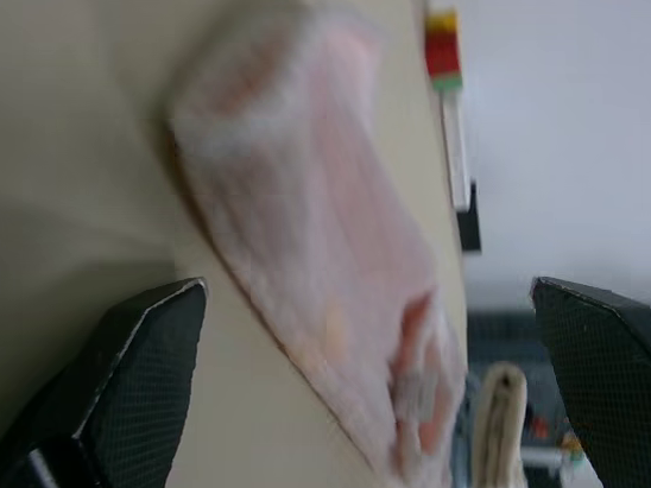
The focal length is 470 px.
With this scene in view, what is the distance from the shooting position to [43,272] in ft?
0.24

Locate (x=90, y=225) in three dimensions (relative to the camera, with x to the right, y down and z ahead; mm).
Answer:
(-41, -3, 81)

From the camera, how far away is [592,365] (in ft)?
0.26

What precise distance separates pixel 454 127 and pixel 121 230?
2.316 feet

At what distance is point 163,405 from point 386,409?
0.16m

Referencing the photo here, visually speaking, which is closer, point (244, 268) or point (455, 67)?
point (244, 268)

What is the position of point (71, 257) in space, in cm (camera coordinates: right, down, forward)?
(-4.3, 0.2, 7.8)

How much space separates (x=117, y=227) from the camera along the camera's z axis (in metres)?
0.09

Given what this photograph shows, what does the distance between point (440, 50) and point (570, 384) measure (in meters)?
0.58

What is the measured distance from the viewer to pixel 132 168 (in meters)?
0.09

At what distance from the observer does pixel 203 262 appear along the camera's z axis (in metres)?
0.10

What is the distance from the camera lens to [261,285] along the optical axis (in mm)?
119

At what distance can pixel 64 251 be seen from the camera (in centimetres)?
7.7

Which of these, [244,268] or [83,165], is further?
[244,268]

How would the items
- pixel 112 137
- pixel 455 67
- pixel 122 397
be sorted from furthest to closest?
1. pixel 455 67
2. pixel 112 137
3. pixel 122 397

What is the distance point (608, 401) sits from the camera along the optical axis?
0.07m

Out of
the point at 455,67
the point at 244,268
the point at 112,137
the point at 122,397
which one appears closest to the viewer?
the point at 122,397

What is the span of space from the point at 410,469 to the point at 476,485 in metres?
0.35

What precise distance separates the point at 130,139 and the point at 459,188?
0.73 meters

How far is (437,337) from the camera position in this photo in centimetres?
26.6

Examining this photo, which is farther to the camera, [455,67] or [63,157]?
[455,67]

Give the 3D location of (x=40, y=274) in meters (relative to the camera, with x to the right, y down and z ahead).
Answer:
(-0.045, 0.005, 0.074)
